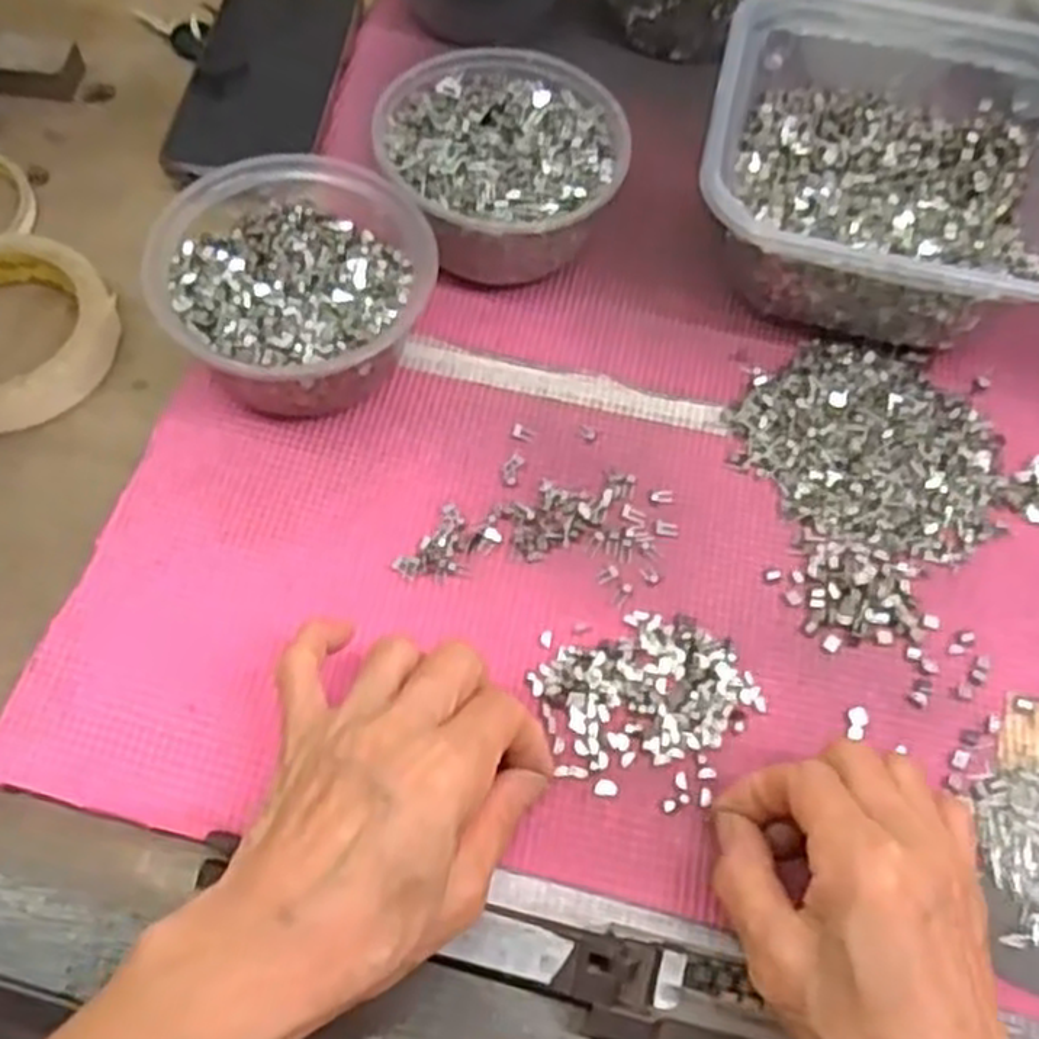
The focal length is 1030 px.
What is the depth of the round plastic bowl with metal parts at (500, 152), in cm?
49.1
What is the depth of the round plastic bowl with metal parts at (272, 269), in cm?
45.1
